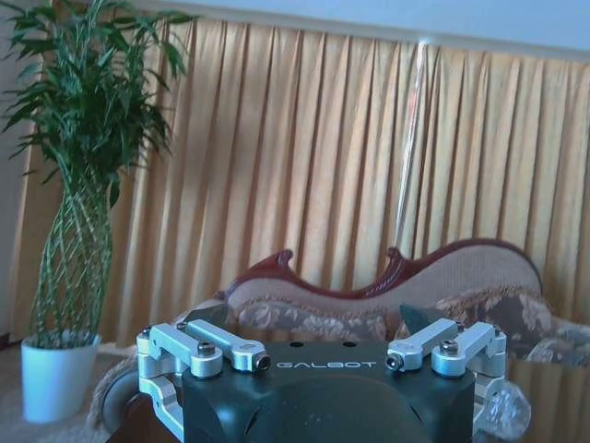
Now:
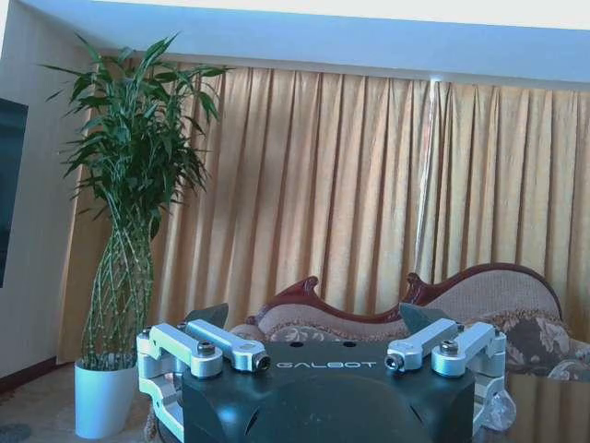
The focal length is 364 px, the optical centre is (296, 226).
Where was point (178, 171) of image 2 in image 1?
[140, 131]
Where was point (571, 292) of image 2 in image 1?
[549, 268]
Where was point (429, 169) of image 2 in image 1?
[413, 139]
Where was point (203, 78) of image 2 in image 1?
[171, 29]
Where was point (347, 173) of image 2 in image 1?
[327, 141]
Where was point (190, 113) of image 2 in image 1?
[156, 69]
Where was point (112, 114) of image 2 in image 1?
[60, 61]
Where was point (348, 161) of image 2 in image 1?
[329, 128]
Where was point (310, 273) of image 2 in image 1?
[285, 246]
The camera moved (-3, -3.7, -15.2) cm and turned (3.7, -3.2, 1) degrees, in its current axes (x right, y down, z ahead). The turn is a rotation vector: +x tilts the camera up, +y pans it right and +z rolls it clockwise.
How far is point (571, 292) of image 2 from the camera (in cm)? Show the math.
Match in image 1: (549, 268)
Lens distortion: small
Without the rotation = (549, 268) rotated by (-3.7, 3.2, -1) degrees = (584, 289)
Shift in x = 584 − 571 = 13 px
Pixels from centre = 584 − 296 = 288 px
Depth = (focal length × move right − pixels from centre × move ahead) / shift = (364 × (-3) − 288 × (-15.2)) / 13 = (-1092 − (-4377.6)) / 13 = 3285.6 / 13 = 252.7 cm
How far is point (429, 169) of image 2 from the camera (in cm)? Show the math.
Match in image 1: (413, 139)
Lens distortion: small
Without the rotation = (413, 139) rotated by (-3.7, 3.2, -1) degrees = (433, 160)
Shift in y = 160 − 169 = -9 px, too small to triangulate
Depth by eye ≈ 257.7 cm
